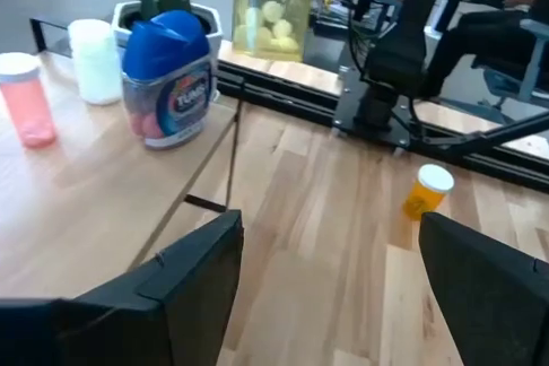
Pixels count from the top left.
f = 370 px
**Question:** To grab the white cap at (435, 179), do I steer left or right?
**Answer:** right

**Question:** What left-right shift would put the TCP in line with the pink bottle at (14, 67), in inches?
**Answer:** left by 7.7

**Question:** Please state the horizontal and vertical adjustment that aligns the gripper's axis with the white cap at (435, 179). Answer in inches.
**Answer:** right by 6.0; down by 4.7

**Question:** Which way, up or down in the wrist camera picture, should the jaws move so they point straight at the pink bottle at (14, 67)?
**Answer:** up

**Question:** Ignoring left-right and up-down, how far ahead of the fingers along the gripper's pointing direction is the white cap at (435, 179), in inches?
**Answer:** 13.2

